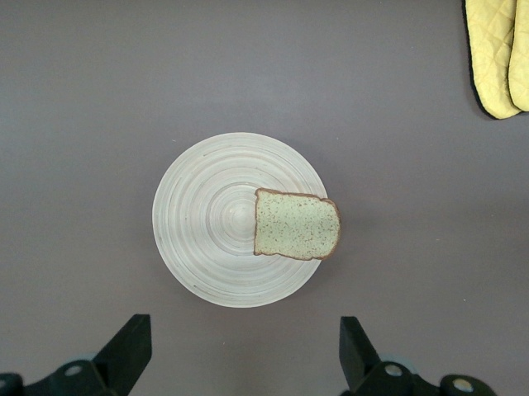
Best lateral move for the gripper to clear the plate at (204, 198): right.
For the plate at (204, 198) to get to the bread at (296, 224), it must be dragged across the image to the right.
